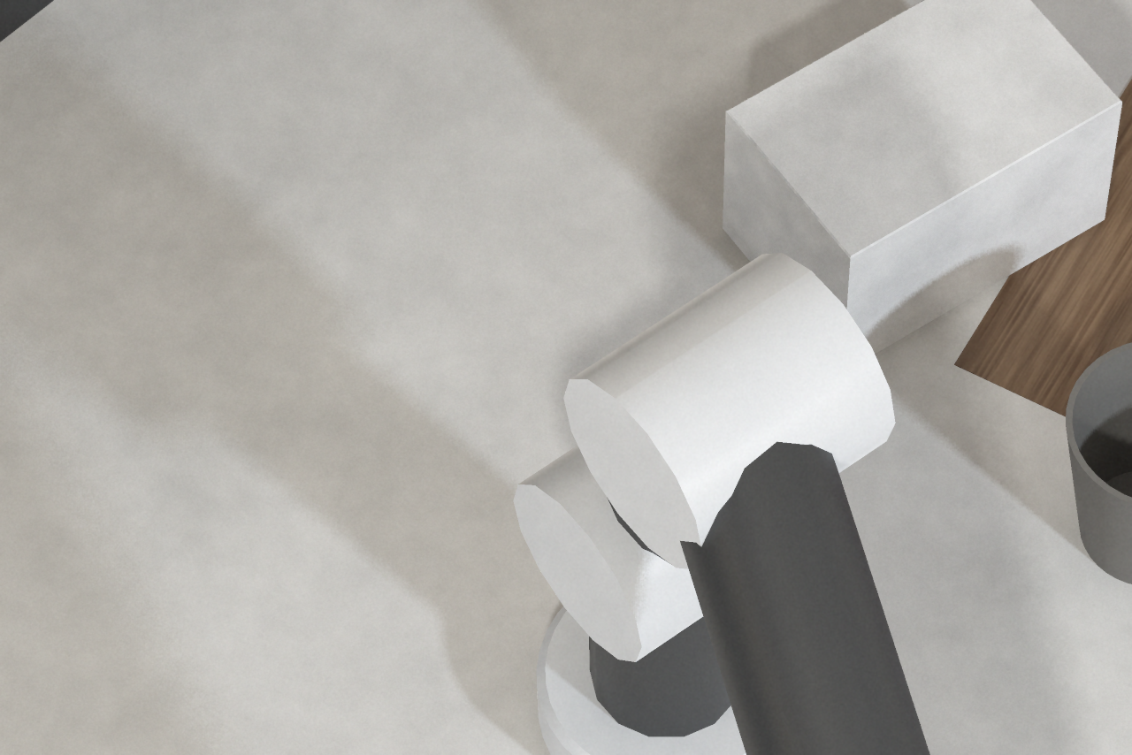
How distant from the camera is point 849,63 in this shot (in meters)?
2.157

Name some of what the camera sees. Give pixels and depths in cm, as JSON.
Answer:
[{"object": "box", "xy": [923, 159], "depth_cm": 212.7}]

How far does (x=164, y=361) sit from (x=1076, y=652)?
1.476ft

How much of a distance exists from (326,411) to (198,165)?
15.5cm

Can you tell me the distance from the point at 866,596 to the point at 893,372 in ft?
1.392

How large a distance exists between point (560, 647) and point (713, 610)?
0.300 m

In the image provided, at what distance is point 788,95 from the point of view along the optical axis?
2147 mm

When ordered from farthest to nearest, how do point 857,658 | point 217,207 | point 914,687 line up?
1. point 217,207
2. point 914,687
3. point 857,658

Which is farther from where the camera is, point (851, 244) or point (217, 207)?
point (217, 207)

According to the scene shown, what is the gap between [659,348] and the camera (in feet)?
5.863

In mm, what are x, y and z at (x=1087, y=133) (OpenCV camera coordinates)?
(241, -113, 2146)

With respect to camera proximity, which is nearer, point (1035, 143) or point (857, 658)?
point (857, 658)

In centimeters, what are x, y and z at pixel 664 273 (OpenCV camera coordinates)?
(4.7, -5.0, 221.6)

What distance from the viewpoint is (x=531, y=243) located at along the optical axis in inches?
87.64

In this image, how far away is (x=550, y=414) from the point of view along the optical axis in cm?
217.5

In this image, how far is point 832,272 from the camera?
2128mm

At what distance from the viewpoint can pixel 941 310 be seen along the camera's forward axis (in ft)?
7.205

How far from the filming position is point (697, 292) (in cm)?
221.0
